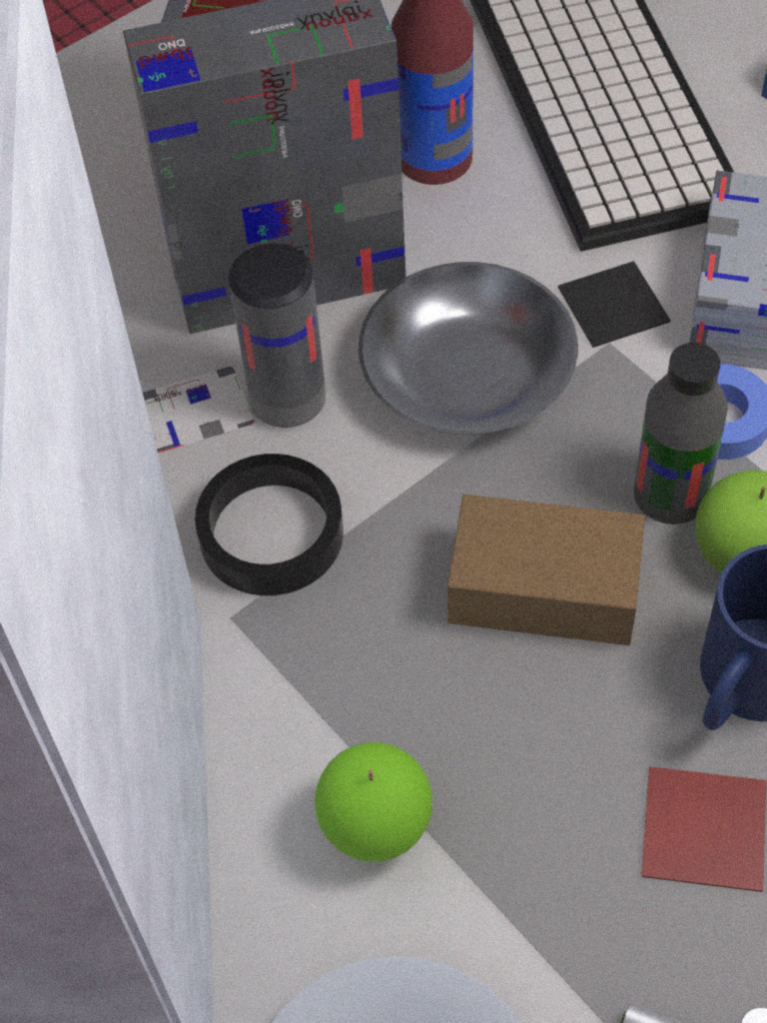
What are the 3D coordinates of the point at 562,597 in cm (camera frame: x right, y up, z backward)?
(10.8, -5.2, -104.3)

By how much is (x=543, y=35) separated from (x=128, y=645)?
2.558 ft

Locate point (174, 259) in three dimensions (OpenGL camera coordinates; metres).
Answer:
(-0.140, 0.169, -1.160)

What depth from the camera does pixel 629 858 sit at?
3.282 feet

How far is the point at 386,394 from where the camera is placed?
1165 mm

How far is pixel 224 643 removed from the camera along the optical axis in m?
1.09

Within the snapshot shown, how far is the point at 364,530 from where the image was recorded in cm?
113.0

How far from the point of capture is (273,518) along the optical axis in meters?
1.14

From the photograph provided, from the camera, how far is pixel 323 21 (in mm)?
1066

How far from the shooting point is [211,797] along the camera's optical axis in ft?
3.39

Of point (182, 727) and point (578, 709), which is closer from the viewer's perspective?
point (182, 727)

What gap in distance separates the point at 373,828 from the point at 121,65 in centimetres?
71.0

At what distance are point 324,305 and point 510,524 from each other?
0.845 ft

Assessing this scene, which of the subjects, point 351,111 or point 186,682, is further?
point 351,111

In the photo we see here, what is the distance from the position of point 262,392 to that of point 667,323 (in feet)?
0.96

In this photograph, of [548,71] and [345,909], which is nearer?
[345,909]

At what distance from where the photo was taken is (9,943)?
2.285 ft
